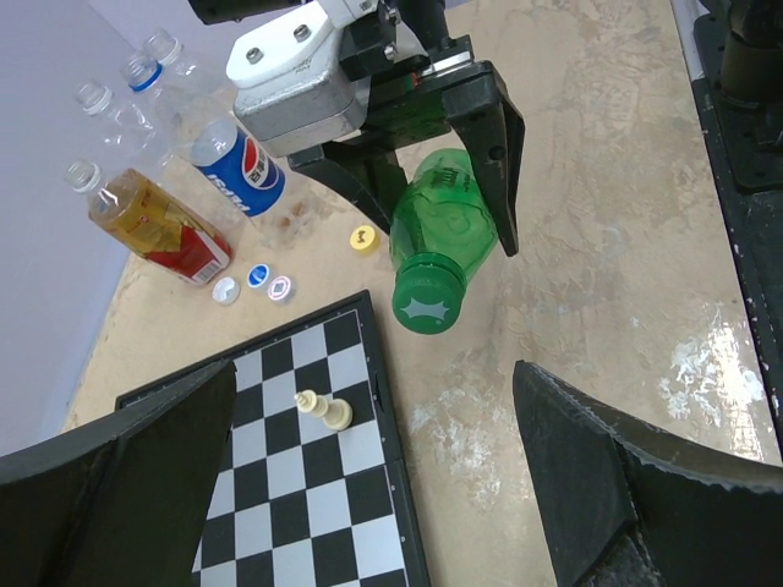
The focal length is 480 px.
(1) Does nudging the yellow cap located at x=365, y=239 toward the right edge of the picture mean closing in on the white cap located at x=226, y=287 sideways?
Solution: no
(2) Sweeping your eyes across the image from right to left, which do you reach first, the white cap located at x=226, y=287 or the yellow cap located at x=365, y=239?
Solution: the yellow cap
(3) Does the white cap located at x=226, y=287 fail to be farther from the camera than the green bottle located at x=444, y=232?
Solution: no
